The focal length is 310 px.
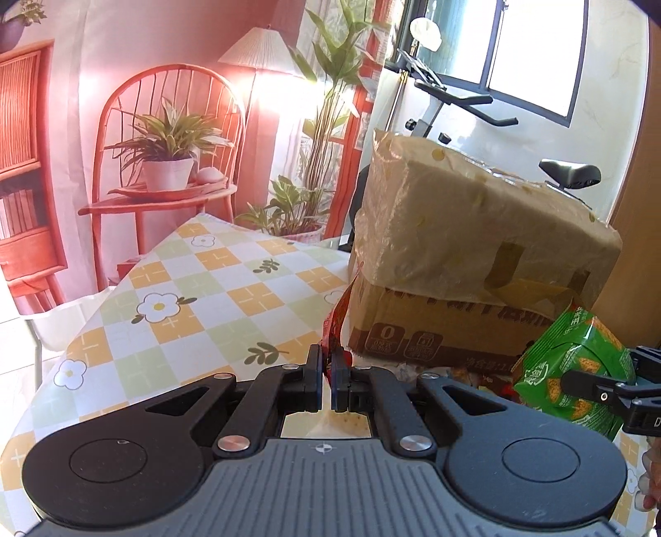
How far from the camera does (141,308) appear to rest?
0.325m

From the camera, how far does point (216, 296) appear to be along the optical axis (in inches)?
14.76

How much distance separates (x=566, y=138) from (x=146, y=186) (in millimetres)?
1508

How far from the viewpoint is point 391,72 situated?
4.369ft

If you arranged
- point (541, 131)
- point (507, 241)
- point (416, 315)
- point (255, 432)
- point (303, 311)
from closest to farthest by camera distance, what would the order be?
point (255, 432) < point (507, 241) < point (416, 315) < point (303, 311) < point (541, 131)

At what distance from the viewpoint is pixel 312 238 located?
3.822 feet

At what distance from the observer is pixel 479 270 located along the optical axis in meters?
0.262

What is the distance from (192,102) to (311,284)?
56.8 centimetres

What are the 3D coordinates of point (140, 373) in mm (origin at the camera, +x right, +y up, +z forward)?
(-179, -92, 253)

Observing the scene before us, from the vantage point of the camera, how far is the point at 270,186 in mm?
940

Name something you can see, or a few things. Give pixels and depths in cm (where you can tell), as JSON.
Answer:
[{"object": "checked flower-print cloth", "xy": [198, 289], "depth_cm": 37.8}, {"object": "thin red snack packet", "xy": [335, 326]}]

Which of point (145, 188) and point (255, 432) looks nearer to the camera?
point (255, 432)

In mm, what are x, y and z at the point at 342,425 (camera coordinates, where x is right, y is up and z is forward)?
(15, -122, 239)

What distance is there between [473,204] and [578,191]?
1.051 metres

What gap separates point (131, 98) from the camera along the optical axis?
0.518 metres

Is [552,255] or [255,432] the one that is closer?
[255,432]

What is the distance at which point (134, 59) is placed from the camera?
18.13 inches

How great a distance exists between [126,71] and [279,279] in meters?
0.603
